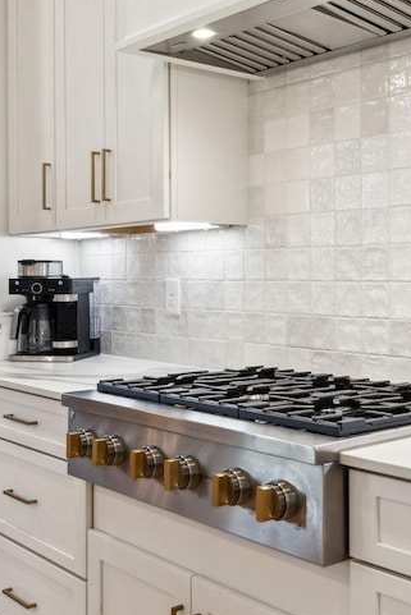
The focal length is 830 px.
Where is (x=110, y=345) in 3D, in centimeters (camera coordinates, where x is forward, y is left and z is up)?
(324, 36, -14)

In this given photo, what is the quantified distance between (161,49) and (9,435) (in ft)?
4.08

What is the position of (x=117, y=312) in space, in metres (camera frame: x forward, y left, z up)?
(3.21, 0.33, -0.02)

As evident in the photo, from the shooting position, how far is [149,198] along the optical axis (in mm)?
2488

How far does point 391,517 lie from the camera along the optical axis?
4.53 feet

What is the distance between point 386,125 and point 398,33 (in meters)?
0.24

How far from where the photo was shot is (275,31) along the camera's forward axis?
2.07 metres

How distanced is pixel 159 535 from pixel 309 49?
1.31 metres

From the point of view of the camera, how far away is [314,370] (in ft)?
7.86

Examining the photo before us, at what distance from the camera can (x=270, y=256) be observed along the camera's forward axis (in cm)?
252

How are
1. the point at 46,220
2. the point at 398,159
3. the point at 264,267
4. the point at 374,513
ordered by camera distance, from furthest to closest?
the point at 46,220, the point at 264,267, the point at 398,159, the point at 374,513

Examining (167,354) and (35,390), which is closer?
(35,390)

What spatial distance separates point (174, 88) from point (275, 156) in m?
0.36

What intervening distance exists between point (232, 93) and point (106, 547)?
1.38 metres

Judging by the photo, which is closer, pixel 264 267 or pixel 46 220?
pixel 264 267

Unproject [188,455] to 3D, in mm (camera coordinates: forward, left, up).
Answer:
(1770, 33, -310)

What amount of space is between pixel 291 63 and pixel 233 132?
0.97 ft

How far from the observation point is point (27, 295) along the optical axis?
310cm

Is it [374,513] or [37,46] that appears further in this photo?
[37,46]

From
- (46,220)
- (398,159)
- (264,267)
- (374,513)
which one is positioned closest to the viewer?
(374,513)

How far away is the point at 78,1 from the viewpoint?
2808mm

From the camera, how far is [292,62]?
2.37m

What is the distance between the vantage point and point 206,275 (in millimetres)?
2766
